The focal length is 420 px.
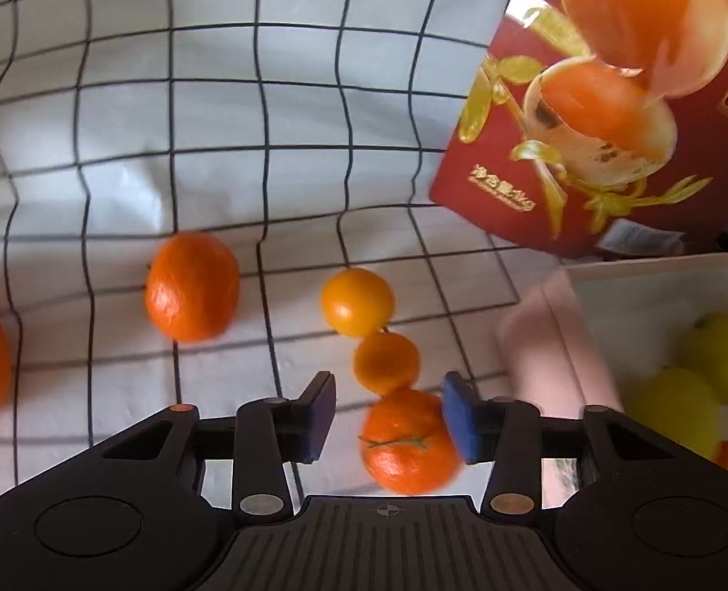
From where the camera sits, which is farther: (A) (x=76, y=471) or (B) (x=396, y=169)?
(B) (x=396, y=169)

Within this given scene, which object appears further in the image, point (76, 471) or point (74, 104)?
point (74, 104)

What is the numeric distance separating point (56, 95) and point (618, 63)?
26.4cm

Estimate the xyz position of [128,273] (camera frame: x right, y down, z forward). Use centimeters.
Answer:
(-11.6, -1.0, 18.8)

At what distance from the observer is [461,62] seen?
9.11 inches

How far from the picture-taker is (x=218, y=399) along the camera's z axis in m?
0.18

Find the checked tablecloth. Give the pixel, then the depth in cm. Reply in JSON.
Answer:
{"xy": [215, 104], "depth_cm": 18.3}

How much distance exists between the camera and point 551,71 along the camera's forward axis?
170 mm

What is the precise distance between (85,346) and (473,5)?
0.28 metres

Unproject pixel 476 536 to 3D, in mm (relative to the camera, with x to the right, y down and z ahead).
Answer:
(16, 36, 54)

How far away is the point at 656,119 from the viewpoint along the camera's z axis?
16.3cm

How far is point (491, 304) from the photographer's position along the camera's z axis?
0.24m

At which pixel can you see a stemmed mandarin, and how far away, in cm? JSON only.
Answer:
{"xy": [409, 441], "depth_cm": 15.6}

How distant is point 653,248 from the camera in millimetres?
233

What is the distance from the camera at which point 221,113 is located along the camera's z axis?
18.4cm

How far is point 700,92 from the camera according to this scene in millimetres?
143

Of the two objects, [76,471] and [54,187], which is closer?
[76,471]

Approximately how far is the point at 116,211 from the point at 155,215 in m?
0.02

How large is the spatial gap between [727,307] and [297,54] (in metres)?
0.34
